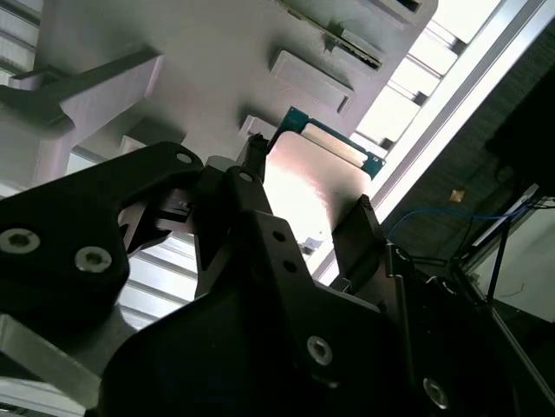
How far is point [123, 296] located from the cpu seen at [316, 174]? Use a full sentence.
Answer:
The estimated distance from the cpu seen at [316, 174] to point [123, 296] is 29.3 centimetres.
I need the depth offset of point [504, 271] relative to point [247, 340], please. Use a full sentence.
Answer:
From the viewpoint, point [504, 271] is farther than point [247, 340] by approximately 117.9 centimetres.
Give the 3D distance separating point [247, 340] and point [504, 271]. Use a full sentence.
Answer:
The straight-line distance between point [247, 340] and point [504, 271] is 146.4 centimetres.
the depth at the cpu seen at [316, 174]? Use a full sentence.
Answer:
As far as I can tell, the cpu seen at [316, 174] is 14.1 centimetres from the camera.
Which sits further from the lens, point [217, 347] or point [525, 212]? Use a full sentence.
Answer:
Comparing point [525, 212] with point [217, 347], the object at greater depth is point [525, 212].
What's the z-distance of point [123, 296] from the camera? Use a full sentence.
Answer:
Along the camera's viewing axis, point [123, 296] is 35.2 centimetres out.
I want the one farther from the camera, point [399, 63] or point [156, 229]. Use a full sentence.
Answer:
Depth comparison of point [399, 63] and point [156, 229]: the farther is point [399, 63].
